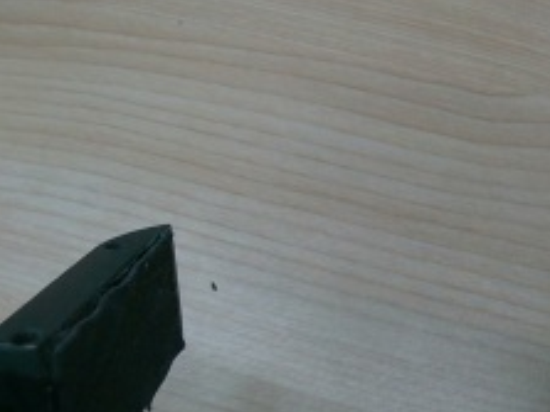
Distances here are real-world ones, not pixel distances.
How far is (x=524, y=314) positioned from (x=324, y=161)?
0.07 meters

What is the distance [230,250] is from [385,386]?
0.171 feet

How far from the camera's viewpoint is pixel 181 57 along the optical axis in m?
0.18

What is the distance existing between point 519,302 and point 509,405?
0.079 ft

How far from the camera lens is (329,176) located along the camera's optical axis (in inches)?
5.79

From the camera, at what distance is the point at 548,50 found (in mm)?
157

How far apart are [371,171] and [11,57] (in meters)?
0.13

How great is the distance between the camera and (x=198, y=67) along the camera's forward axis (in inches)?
7.05

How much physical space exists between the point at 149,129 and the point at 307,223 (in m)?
0.06

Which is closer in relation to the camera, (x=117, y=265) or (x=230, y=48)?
(x=117, y=265)

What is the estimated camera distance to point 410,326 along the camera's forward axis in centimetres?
12.1

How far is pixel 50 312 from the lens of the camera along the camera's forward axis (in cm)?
7.0

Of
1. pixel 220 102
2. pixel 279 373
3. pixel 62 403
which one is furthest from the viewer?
pixel 220 102

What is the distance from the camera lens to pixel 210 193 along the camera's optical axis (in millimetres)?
151

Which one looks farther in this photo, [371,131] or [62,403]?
[371,131]

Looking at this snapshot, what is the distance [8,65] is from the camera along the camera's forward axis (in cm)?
19.4

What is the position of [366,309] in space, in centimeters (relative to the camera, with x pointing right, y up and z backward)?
(2.2, -2.5, -12.5)

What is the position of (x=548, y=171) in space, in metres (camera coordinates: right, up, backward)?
(0.074, 0.009, -0.135)

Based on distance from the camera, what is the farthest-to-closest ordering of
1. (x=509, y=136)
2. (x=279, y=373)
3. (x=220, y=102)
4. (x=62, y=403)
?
(x=220, y=102) > (x=509, y=136) > (x=279, y=373) > (x=62, y=403)

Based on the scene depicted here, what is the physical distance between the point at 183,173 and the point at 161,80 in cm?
3.9

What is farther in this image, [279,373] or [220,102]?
[220,102]

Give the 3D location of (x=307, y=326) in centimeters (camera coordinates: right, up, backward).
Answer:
(0.8, -2.8, -12.6)

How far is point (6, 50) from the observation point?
198mm
